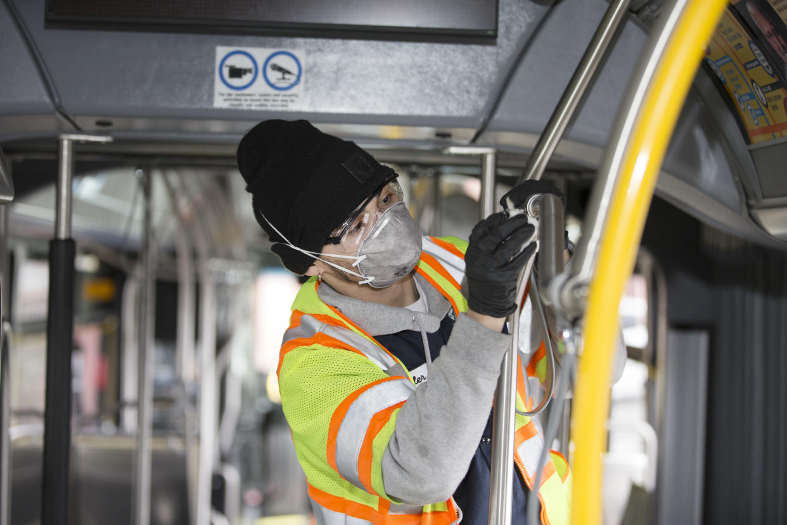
The depth of the clear safety glasses near (366, 215) minus the depth of the black rubber glove near (497, 263) comes out to 1.0 feet.
In camera coordinates, the black knit beanie has a depth of 4.7 feet.
The range from the camera to the mask elastic strap near (324, 254) is 4.8 feet.
From the lens, pixel (432, 35) is about 5.1 feet away.
Pixel (355, 328) sits 4.7 feet from the camera.
The real-world distance between the black rubber glove near (497, 263) and the mask elastic strap near (324, 254) is approximately 1.2 feet.
The camera's distance to pixel (301, 248) comes out to 4.8 feet.
